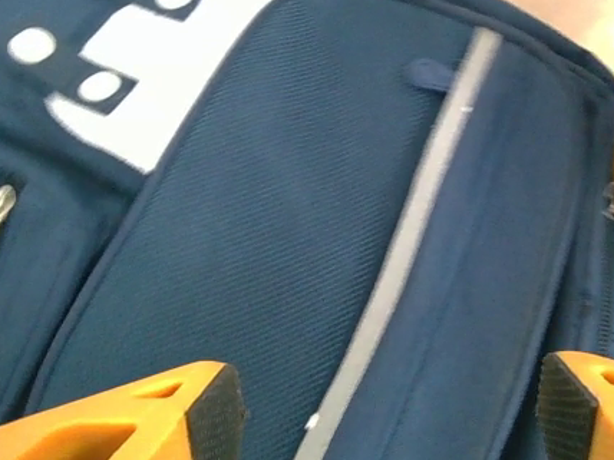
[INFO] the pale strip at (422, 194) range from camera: 21.3 cm
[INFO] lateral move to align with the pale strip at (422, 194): Right 1.2 cm
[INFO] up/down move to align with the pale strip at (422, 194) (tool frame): Down 2.7 cm
